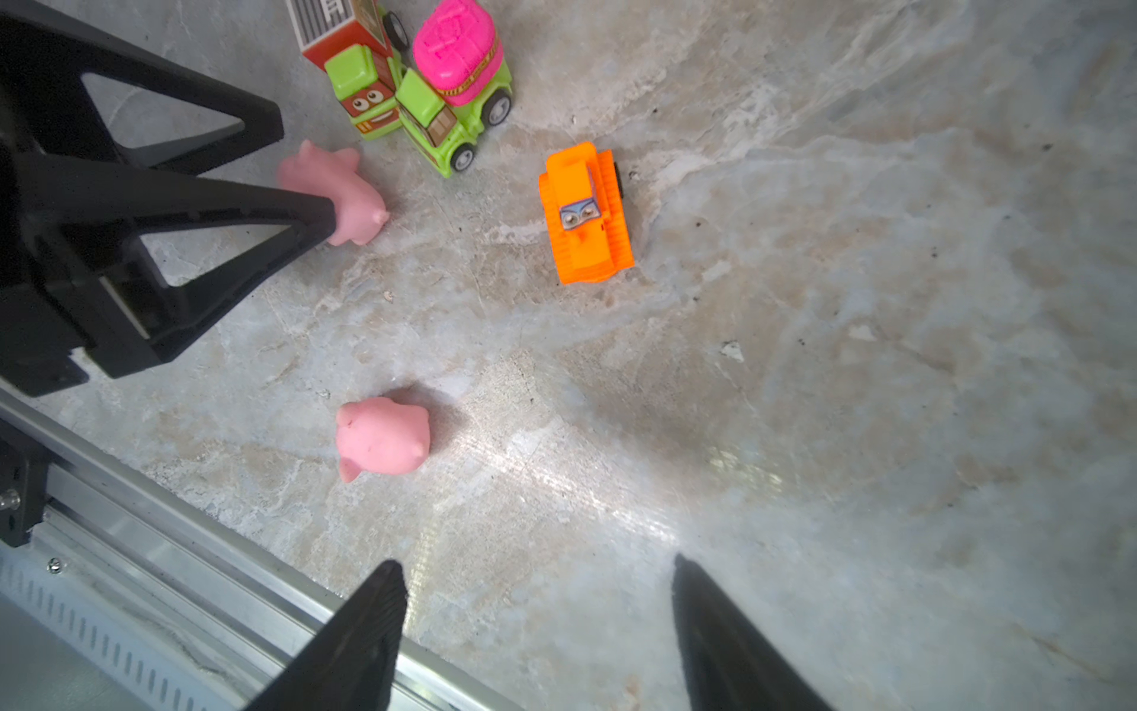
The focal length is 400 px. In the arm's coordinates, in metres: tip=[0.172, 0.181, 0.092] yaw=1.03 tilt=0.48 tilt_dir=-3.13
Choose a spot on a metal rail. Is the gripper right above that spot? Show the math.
Metal rail: at (184, 554)
Going straight down, the gripper lands at: (584, 467)
Offset right in the image: about -0.244 m
Offset up in the image: about -0.072 m
Image right, in the arm's axes = (cos(yaw), sin(yaw)) = (cos(1.03), sin(1.03)) = (0.515, 0.857)
Image up, in the arm's axes = (-sin(yaw), cos(yaw)) = (-0.857, 0.515)
Move = offset right * image right + offset up * image up = -0.244 * (0.515, 0.857) + (-0.072) * (-0.857, 0.515) = (-0.064, -0.246) m
Target = tip + move = (0.172, 0.181) + (-0.064, -0.246) = (0.108, -0.065) m
Distance to move = sqrt((-0.064)^2 + (-0.246)^2) = 0.254 m
Lined up (within 0.02 m)? 0.254 >= 0.02, so no
